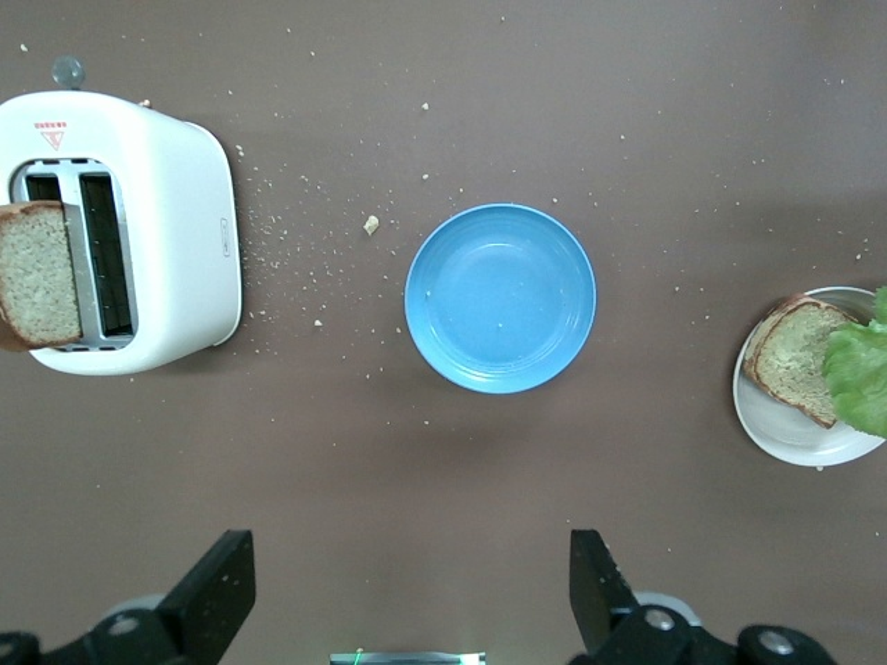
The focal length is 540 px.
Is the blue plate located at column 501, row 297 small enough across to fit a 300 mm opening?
yes
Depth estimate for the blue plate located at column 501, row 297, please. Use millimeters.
574
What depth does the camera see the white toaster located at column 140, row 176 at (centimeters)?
41.1
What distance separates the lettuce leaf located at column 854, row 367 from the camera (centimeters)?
48.9
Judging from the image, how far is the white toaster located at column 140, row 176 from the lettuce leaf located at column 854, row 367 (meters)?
0.634
